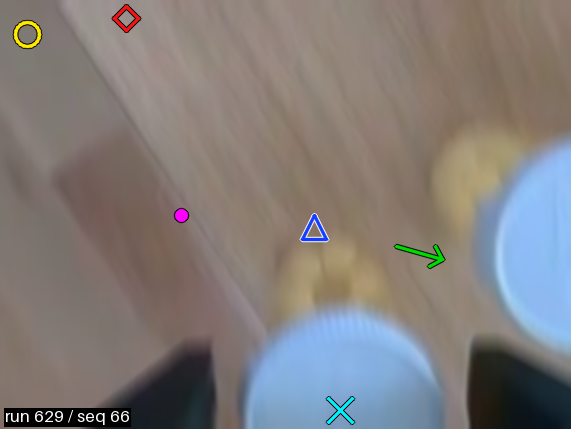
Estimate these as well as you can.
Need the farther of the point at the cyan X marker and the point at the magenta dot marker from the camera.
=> The point at the magenta dot marker
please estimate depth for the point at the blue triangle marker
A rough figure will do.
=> 16cm
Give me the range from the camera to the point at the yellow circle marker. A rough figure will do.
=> 29cm
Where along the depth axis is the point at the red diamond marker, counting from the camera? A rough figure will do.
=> 15cm
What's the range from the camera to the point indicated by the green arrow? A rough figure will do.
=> 16cm
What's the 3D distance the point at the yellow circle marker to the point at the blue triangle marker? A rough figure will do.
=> 18cm
